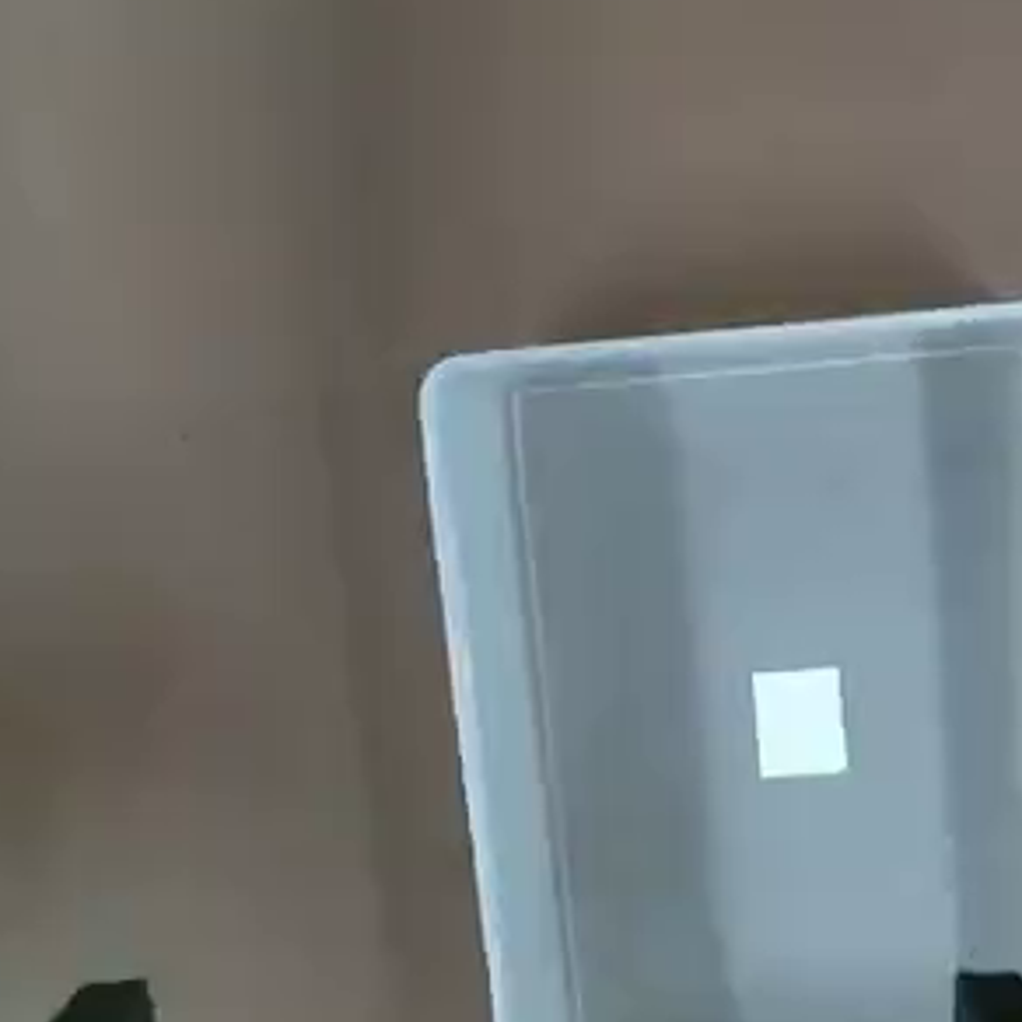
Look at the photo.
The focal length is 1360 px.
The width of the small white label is 1.4 inches.
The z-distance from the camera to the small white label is 22.2 inches.
